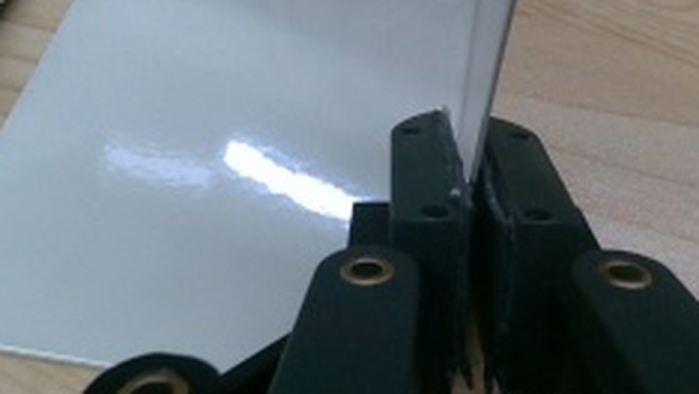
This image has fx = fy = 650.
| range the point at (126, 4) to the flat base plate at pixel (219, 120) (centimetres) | 3.9 |
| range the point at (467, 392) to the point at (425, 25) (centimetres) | 7.6 |
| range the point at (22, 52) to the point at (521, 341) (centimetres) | 11.7 |
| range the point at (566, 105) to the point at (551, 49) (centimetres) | 1.5 |
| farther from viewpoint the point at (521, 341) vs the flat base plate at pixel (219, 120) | flat base plate at pixel (219, 120) |
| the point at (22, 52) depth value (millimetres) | 138 |
